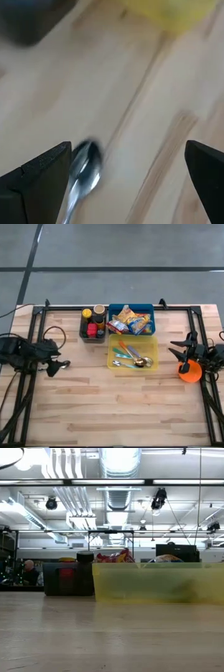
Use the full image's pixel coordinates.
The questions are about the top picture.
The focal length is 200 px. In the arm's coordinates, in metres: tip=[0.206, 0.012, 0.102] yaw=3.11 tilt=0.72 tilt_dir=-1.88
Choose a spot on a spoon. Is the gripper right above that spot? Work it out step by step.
Spoon: at (82, 176)
Where the gripper would land: (98, 165)
Offset right in the picture ≈ -0.015 m
Offset up in the picture ≈ -0.009 m
Picture right, in the arm's axes = (cos(yaw), sin(yaw)) = (cos(3.11), sin(3.11)) = (-1.000, 0.032)
Picture up, in the arm's axes = (-sin(yaw), cos(yaw)) = (-0.032, -1.000)
Move = offset right × picture right + offset up × picture up = -0.015 × (-1.000, 0.032) + (-0.009) × (-0.032, -1.000) = (0.015, 0.009) m
Target = tip + move = (0.206, 0.012) + (0.015, 0.009) = (0.221, 0.021) m
Length of the move = √(0.015² + 0.009²) = 0.017 m
Lined up (within 0.02 m)? 0.017 < 0.02, so yes
